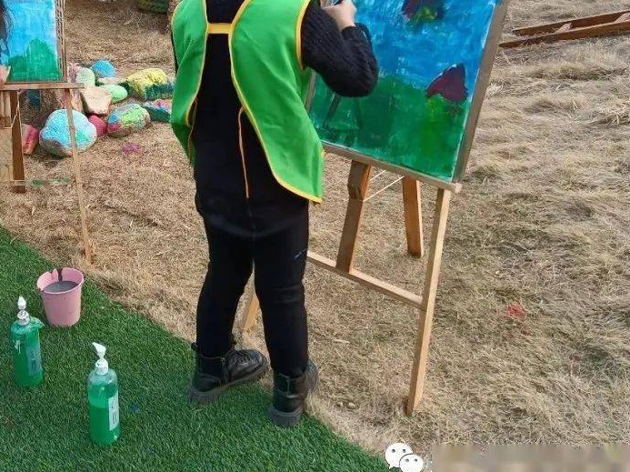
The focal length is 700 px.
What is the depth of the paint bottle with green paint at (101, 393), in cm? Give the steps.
Edges: (99, 343), (105, 445)
Actual span ≈ 31.7 cm
Span in the image = √((105 - 99)² + (445 - 343)²) = 102 px
Depth = focal length · actual span / span in the image = 700 · 31.7 / 102 = 217.5 cm
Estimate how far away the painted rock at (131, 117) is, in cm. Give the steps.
Edges: (106, 119), (150, 119)
Actual span ≈ 29.4 cm
Span in the image = 150 - 106 = 44 px
Depth = focal length · actual span / span in the image = 700 · 29.4 / 44 = 467.7 cm
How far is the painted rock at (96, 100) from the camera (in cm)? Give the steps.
Edges: (80, 98), (111, 98)
Actual span ≈ 20.4 cm
Span in the image = 111 - 80 = 31 px
Depth = focal length · actual span / span in the image = 700 · 20.4 / 31 = 460.6 cm
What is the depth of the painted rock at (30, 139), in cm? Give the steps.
Edges: (30, 124), (28, 155)
Actual span ≈ 19.4 cm
Span in the image = √((30 - 28)² + (155 - 124)²) = 31 px
Depth = focal length · actual span / span in the image = 700 · 19.4 / 31 = 438.1 cm
